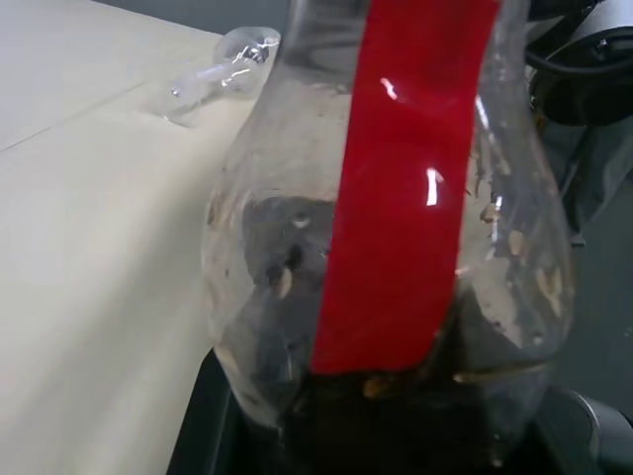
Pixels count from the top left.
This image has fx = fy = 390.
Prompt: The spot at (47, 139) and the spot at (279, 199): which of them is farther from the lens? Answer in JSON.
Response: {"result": "spot at (47, 139)"}

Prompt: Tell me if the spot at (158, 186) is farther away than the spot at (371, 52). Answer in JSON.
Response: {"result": true}

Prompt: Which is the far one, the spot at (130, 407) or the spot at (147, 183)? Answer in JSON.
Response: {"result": "spot at (147, 183)"}

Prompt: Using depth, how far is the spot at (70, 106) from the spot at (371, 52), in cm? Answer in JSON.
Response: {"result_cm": 40.5}

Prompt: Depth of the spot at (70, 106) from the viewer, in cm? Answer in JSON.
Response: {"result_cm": 38.9}

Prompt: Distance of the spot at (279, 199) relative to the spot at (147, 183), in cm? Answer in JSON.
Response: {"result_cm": 21.9}

